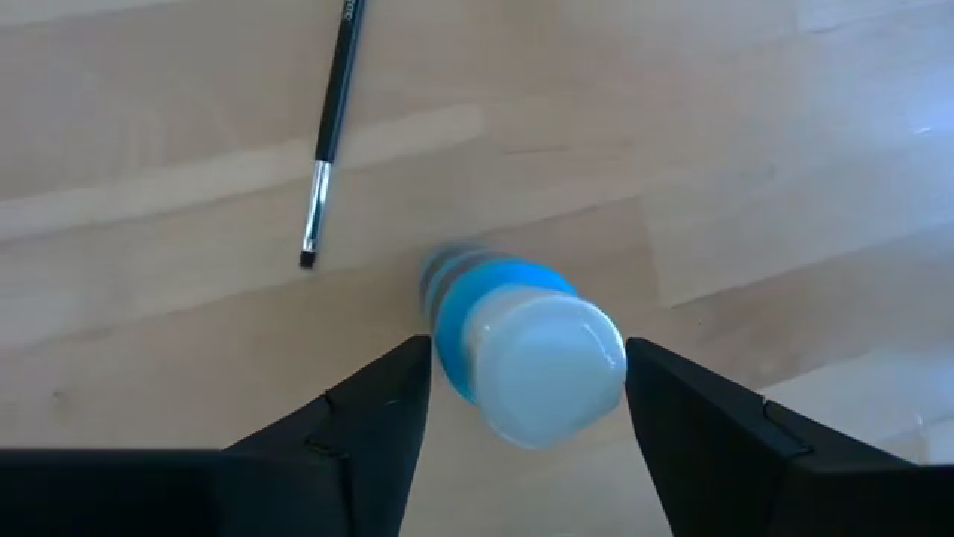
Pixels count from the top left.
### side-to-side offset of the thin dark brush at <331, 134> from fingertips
6.0 centimeters left

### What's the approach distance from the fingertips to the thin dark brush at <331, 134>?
approx. 6.9 centimeters

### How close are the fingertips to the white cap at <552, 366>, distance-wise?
approx. 3.0 centimeters

